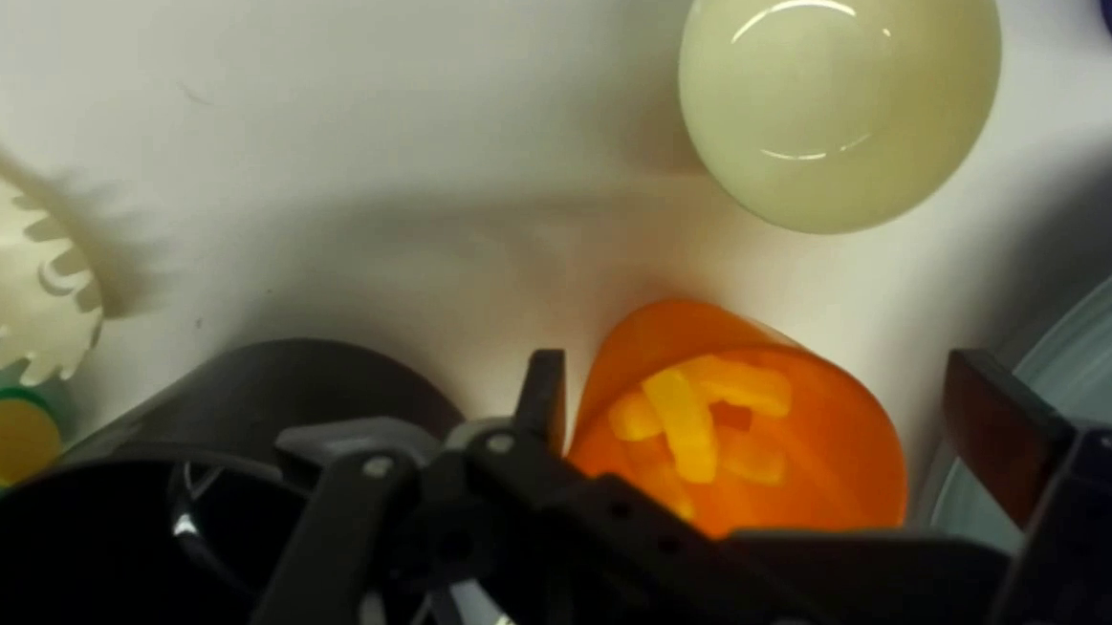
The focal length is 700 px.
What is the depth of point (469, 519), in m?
0.113
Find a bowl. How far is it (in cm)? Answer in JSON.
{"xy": [841, 90], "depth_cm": 19.2}
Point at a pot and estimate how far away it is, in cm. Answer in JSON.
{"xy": [286, 391], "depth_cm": 17.1}
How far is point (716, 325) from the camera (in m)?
0.186
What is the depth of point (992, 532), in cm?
24.6
